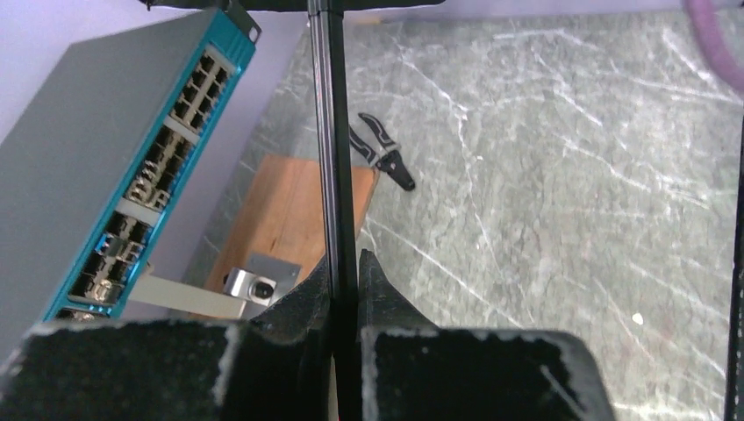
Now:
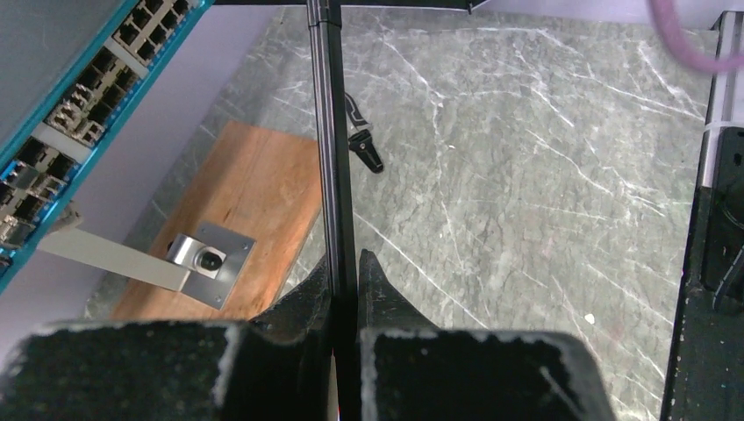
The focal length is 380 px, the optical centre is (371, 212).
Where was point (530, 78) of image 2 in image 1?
[552, 81]
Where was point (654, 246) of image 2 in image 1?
[700, 240]
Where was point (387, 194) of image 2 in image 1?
[421, 210]
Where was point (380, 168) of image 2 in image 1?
[412, 186]
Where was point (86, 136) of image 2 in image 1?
[156, 203]
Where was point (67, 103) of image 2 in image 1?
[139, 178]
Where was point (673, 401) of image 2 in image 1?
[736, 399]
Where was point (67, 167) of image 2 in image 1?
[143, 231]
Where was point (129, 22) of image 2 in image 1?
[181, 99]
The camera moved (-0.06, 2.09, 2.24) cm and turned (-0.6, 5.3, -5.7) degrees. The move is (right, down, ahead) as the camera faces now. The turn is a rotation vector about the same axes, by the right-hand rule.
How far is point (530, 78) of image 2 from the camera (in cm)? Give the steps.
Match in image 1: (552, 81)
Lens distortion: small
Without the rotation = (552, 81) rotated by (0.6, -5.3, 5.7) degrees = (523, 98)
Shift in y = 98 - 78 = 20 px
Pixels from centre = 98 - 212 = -114 px
Depth = (focal length * move down - pixels from centre * move ahead) / shift = (380 * 2.09 - (-114) * 2.24) / 20 = (794.2 - (-255.36)) / 20 = 1049.56 / 20 = 52.5 cm
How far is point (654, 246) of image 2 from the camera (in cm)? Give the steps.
Match in image 1: (700, 240)
Lens distortion: small
Without the rotation = (700, 240) rotated by (0.6, -5.3, 5.7) degrees = (639, 263)
Shift in y = 263 - 246 = 17 px
Pixels from centre = 263 - 212 = 51 px
Depth = (focal length * move down - pixels from centre * move ahead) / shift = (380 * 2.09 - 51 * 2.24) / 17 = (794.2 - 114.24) / 17 = 679.96 / 17 = 40.0 cm
